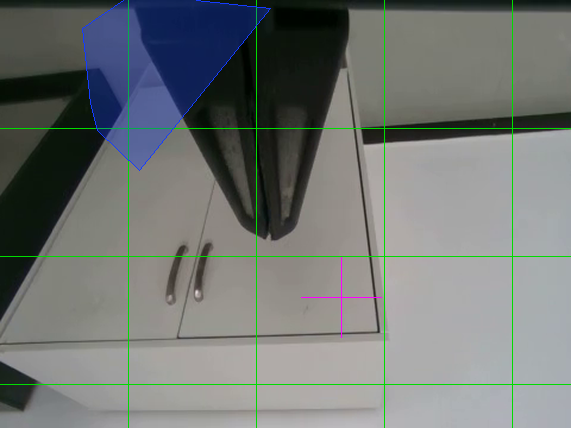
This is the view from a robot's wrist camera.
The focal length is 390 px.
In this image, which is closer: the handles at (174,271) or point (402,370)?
the handles at (174,271)
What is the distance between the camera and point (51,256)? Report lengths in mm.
627 mm
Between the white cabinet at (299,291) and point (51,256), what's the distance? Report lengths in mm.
408 mm
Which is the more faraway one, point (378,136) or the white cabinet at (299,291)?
point (378,136)
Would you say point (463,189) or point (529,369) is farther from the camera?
point (463,189)
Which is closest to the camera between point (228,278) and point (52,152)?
point (228,278)
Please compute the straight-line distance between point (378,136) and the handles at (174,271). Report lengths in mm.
784 mm
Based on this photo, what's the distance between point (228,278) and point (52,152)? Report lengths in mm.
599 mm
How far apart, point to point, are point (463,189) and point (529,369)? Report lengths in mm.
441 mm
